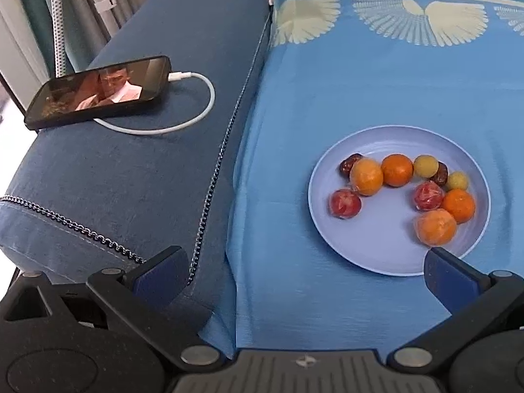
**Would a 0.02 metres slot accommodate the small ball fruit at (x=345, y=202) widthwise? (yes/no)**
no

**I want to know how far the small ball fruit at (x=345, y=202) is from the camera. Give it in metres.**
0.372 metres

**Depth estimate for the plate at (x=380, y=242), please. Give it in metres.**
0.363 metres

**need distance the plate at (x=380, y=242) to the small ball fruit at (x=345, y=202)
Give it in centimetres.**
5.5 centimetres

